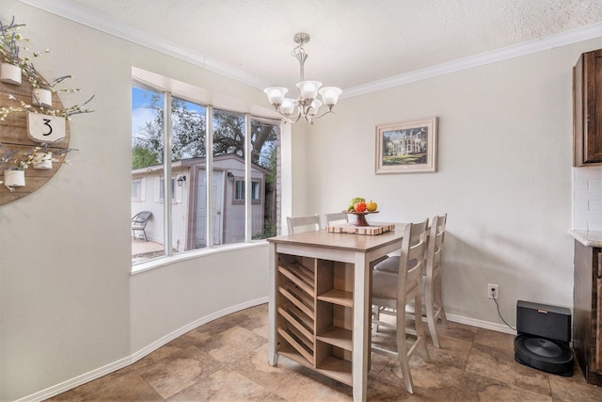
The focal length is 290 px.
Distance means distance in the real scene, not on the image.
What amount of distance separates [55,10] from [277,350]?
2.63 m

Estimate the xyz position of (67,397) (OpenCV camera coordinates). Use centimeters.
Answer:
(-143, 120, 176)

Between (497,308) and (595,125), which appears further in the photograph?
(497,308)

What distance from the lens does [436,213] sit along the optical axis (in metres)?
2.86

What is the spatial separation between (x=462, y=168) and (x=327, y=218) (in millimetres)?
1359

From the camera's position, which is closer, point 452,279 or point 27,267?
point 27,267

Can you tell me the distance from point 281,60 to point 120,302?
2408 mm

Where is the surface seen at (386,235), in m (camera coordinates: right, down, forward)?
(0.62, 0.25, 2.08)

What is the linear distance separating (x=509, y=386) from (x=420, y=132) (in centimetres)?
217

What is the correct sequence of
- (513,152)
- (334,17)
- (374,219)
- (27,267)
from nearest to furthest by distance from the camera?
1. (27,267)
2. (334,17)
3. (513,152)
4. (374,219)

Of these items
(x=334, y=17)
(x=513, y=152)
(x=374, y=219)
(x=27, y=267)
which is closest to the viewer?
(x=27, y=267)

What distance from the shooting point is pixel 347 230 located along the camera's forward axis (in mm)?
2223

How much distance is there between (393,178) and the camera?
10.2 ft

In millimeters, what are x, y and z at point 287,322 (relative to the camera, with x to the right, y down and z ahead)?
(-98, 869, 2059)

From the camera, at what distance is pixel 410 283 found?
1.84 meters

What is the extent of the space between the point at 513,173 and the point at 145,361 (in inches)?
131

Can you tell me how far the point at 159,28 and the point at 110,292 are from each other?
1.97 meters

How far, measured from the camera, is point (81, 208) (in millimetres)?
1892

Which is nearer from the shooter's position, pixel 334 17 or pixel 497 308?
pixel 334 17

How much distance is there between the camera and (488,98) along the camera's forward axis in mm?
2586

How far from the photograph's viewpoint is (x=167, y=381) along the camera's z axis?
6.21 ft

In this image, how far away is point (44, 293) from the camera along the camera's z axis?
1.75 metres

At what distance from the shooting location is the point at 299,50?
2.44 metres
